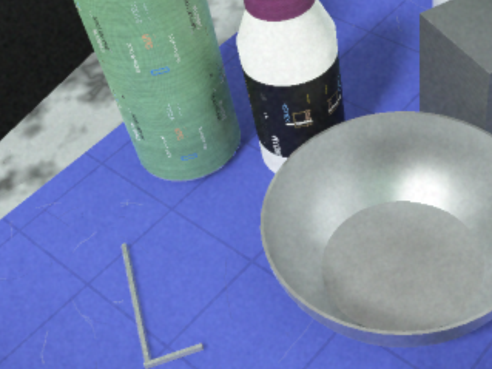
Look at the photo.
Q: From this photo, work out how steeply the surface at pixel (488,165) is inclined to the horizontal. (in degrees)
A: 68
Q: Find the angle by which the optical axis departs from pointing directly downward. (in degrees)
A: 43
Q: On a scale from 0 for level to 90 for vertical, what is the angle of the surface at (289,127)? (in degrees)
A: 90
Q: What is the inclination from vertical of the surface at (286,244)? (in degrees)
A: 31
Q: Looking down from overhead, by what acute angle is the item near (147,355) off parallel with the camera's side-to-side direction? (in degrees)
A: 75
